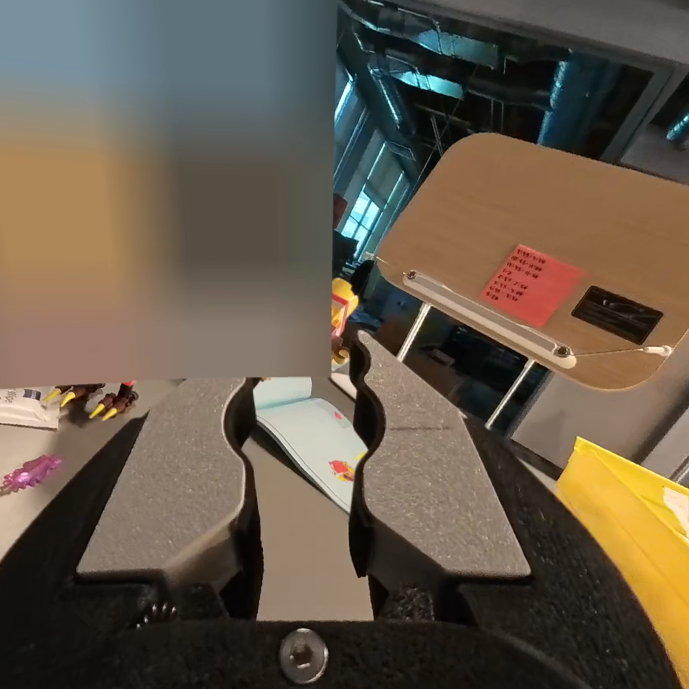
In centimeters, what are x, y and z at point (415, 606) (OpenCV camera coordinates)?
(1.0, 3.8, 5.7)

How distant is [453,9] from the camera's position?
2785mm

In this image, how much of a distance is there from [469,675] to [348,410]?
42.6cm

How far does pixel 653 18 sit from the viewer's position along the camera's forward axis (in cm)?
242.7

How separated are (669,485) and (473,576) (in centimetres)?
45.5

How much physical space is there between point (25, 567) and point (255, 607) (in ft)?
0.470

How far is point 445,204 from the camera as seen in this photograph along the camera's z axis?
56.7 cm

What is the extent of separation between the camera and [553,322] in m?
0.477

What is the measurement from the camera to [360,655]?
48 mm

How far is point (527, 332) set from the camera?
46.2 centimetres

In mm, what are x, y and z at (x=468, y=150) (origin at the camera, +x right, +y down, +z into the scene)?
(158, -252, 583)

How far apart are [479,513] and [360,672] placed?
1.39 inches

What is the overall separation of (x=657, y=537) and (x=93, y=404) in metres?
0.364

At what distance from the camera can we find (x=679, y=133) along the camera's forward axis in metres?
3.003

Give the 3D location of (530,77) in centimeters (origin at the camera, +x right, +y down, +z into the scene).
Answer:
(160.5, -233.7, 400.4)

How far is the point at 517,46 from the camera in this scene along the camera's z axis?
3356 mm

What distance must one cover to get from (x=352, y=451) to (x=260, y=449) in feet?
0.331

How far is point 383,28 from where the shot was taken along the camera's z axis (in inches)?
149.91
